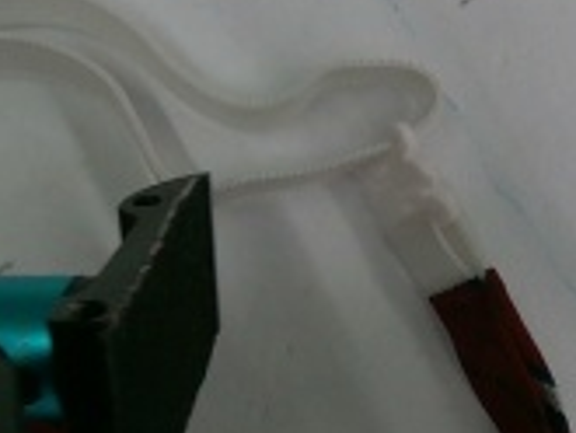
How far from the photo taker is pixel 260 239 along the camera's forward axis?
124 millimetres

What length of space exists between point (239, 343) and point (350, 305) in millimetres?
19

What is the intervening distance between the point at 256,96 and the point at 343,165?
1.8cm

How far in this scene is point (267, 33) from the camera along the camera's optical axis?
125 mm

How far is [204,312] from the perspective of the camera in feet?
0.31

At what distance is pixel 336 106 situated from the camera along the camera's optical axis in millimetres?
126

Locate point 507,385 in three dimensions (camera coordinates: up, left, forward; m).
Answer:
(-0.027, -0.036, 0.121)

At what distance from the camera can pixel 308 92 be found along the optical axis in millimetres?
125

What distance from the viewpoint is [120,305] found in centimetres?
6.9

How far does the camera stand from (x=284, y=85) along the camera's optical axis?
12.5 centimetres

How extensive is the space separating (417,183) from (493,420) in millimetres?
41

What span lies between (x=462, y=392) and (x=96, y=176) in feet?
0.23

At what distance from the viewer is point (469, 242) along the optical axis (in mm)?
120

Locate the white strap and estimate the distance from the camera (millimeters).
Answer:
(127, 85), 124 millimeters

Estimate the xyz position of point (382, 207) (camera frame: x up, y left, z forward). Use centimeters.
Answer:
(0.1, -1.6, 12.5)

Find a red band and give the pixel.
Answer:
[514,371]
